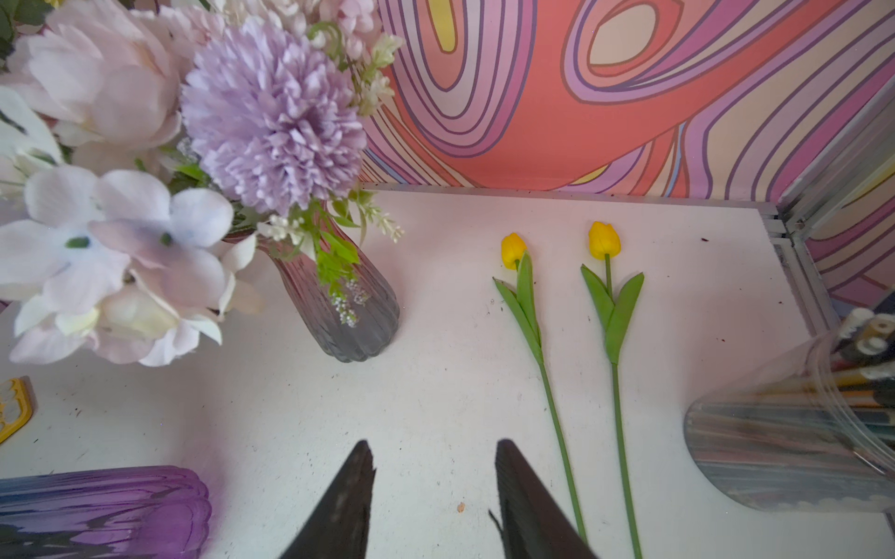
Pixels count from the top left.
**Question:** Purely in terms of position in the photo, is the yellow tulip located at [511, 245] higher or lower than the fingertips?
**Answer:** Higher

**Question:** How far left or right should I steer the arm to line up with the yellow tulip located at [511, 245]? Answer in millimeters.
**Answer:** Right by 99 millimeters

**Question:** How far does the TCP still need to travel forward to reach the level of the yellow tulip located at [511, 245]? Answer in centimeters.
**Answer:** 32.1 centimeters

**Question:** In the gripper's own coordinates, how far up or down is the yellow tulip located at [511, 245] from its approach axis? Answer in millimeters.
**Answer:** Down by 58 millimeters

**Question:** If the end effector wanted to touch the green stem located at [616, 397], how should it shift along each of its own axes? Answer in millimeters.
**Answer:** Right by 180 millimeters, down by 147 millimeters, forward by 166 millimeters

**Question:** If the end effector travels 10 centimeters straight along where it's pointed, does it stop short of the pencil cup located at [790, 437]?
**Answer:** No

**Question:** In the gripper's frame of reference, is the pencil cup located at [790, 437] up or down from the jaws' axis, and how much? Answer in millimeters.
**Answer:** Down by 77 millimeters

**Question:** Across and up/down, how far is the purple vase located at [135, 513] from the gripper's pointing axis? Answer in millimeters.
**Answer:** Left by 243 millimeters, down by 185 millimeters

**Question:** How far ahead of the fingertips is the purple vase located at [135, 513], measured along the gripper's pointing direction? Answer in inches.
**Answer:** 3.3 inches

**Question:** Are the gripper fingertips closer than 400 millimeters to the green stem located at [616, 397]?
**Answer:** Yes

